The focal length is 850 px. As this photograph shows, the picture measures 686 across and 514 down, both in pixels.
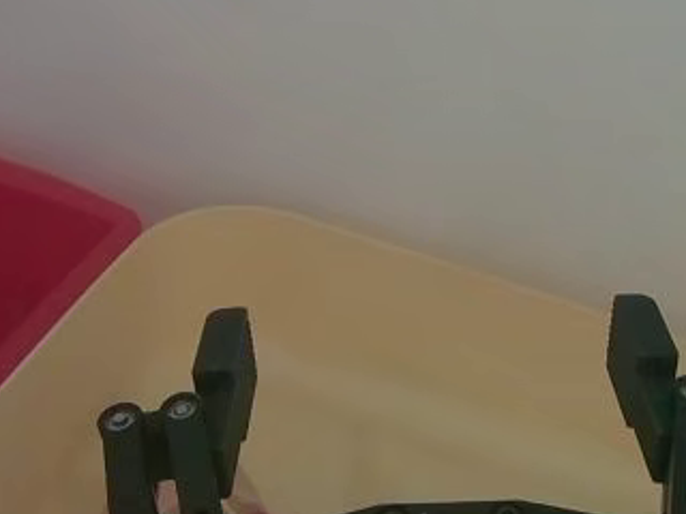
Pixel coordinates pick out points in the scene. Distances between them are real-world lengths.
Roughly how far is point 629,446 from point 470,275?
10.3cm

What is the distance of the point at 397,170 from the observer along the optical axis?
1.170ft

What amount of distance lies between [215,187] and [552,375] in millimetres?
172

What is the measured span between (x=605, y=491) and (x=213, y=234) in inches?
7.90

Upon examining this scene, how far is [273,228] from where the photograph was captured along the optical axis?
0.360 metres

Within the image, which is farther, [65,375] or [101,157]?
[101,157]

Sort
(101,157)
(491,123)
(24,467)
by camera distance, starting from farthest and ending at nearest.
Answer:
(101,157), (491,123), (24,467)

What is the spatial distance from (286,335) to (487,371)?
0.091 meters

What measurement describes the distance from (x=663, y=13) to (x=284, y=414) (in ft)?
0.735

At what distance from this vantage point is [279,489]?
1.134 ft

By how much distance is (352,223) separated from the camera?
380mm

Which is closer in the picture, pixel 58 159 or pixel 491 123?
pixel 491 123

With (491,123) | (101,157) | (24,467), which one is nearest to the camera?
(24,467)

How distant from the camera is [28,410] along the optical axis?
0.278 m

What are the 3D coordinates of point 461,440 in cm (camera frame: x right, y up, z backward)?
(5.3, -8.0, -37.7)

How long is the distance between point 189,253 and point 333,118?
0.081 meters

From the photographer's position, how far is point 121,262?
12.45 inches

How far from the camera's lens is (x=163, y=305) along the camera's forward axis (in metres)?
0.354

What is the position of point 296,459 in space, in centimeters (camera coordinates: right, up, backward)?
(-1.8, -8.2, -35.7)

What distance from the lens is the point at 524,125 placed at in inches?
12.89

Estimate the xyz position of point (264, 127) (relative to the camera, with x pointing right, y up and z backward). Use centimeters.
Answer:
(-3.4, 5.6, -36.5)

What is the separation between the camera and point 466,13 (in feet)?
1.003

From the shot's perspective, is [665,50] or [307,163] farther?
[307,163]
